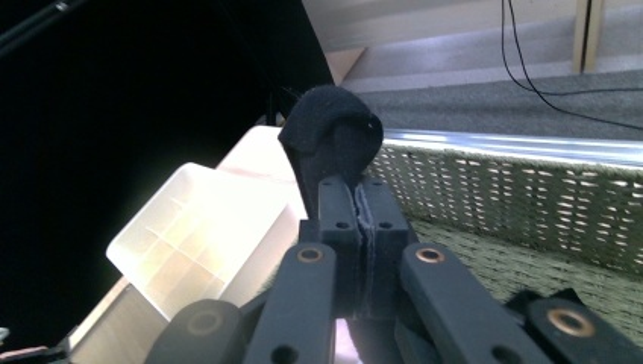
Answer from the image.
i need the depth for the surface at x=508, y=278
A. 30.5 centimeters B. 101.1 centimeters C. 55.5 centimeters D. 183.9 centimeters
A
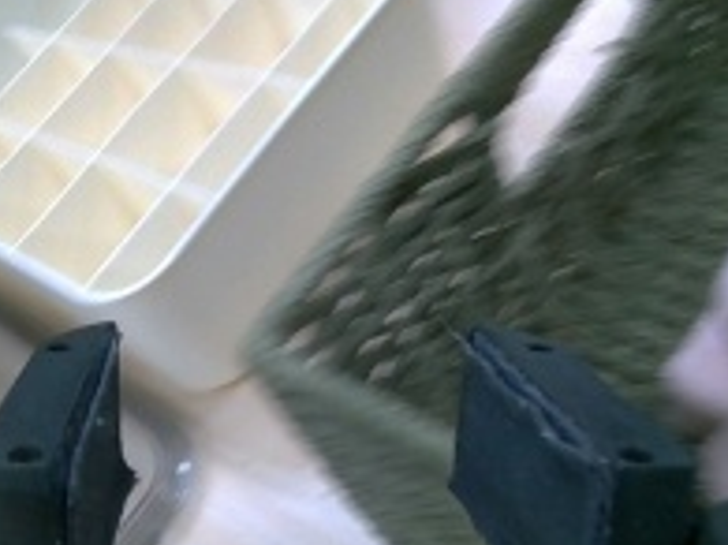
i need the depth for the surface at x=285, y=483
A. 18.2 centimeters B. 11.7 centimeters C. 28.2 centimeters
C
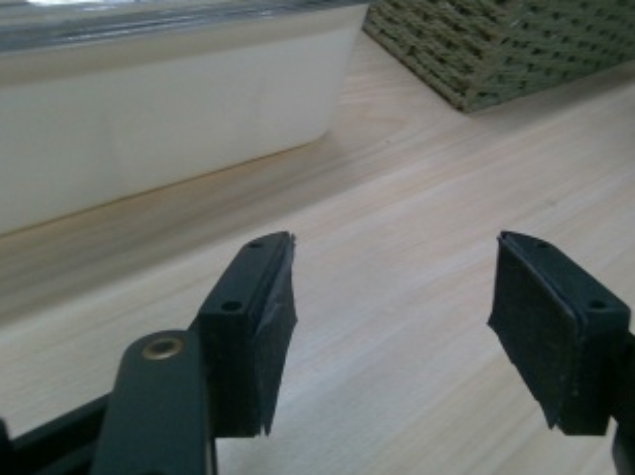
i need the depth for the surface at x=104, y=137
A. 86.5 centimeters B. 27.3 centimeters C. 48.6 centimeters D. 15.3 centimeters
D
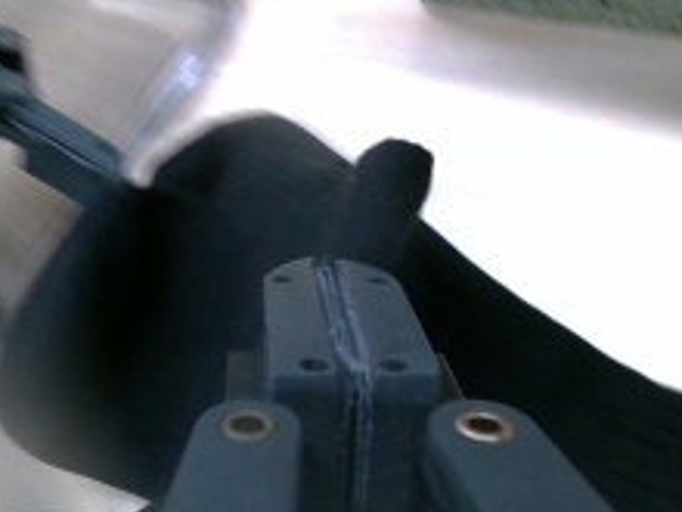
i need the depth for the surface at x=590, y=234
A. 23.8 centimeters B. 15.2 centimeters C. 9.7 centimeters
B
